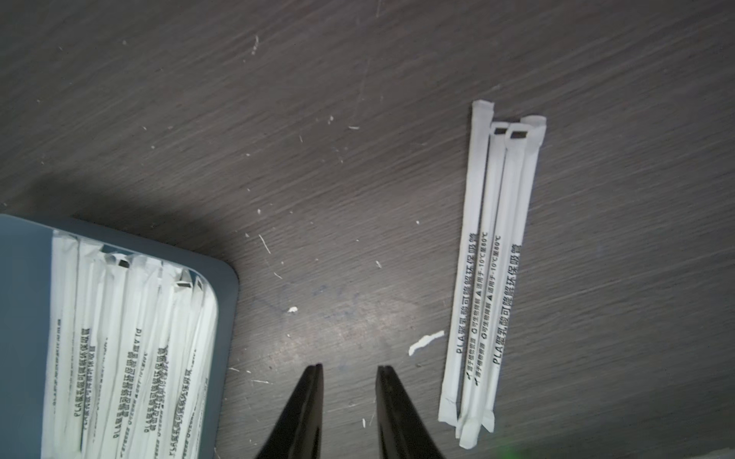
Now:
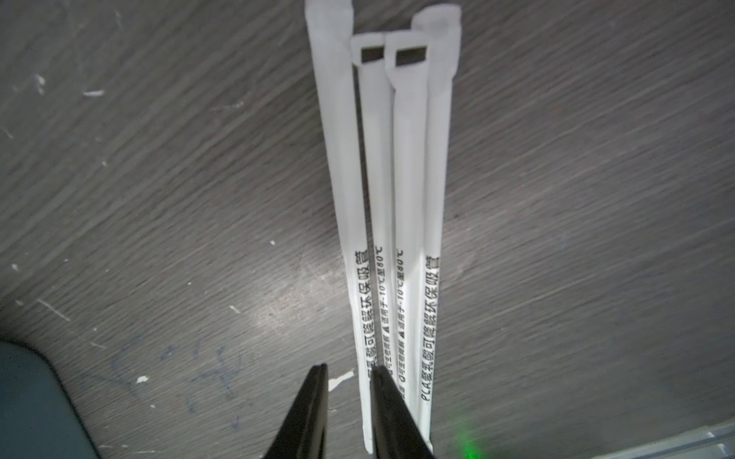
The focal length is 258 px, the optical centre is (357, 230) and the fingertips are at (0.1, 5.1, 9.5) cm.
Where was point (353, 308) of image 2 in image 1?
[459, 273]
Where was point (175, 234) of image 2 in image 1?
[362, 207]
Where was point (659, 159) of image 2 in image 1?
[655, 208]
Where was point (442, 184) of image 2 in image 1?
[527, 202]
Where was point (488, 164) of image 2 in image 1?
[553, 195]
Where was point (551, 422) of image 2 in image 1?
[592, 416]
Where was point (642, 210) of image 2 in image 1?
[648, 239]
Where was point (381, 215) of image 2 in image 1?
[489, 214]
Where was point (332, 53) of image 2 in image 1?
[480, 128]
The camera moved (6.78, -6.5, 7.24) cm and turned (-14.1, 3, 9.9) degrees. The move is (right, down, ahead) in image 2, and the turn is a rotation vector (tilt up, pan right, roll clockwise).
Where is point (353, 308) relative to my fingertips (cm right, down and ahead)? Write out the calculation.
Same point in image 1: (459, 273)
Lens distortion: small
With the camera's turn undone = (459, 273) rotated by (14.1, -3, -9.9) degrees = (444, 193)
Disparity in y = 193 - 308 = -115 px
Pixels from centre = 193 - 230 = -37 px
Depth = (focal length * move down - pixels from centre * move ahead) / disparity = (258 * (-6.5) - (-37) * 7.24) / (-115) = (-1677 - (-267.88)) / (-115) = -1409.12 / (-115) = 12.3 cm
Right of the camera ~ -0.2 cm
Down from the camera ~ 3.5 cm
Offset = (right, down, depth) - fingertips = (-0.2, 3.5, 12.3) - (0.1, 5.1, 9.5) = (-0.3, -1.6, 2.8) cm
If I closed now, would that point be between the fingertips? no
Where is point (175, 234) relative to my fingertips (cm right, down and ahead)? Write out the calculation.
Same point in image 1: (362, 207)
Lens distortion: small
With the camera's turn undone = (362, 207) rotated by (14.1, -3, -9.9) degrees = (338, 141)
Disparity in x = 338 - 175 = 163 px
Pixels from centre = 338 - 357 = -19 px
Depth = (focal length * move right - pixels from centre * move ahead) / disparity = (258 * 6.78 - (-19) * 7.24) / 163 = (1749.24 - (-137.56)) / 163 = 1886.8 / 163 = 11.6 cm
Right of the camera = (x - centre x) * depth / focal length = (175 - 357) * 11.6 / 258 = -8.2 cm
Down from the camera = (y - centre y) * depth / focal length = (234 - 230) * 11.6 / 258 = 0.2 cm
Offset = (right, down, depth) - fingertips = (-8.2, 0.2, 11.6) - (0.1, 5.1, 9.5) = (-8.3, -4.9, 2.1) cm
If I closed now, would that point be between the fingertips? no
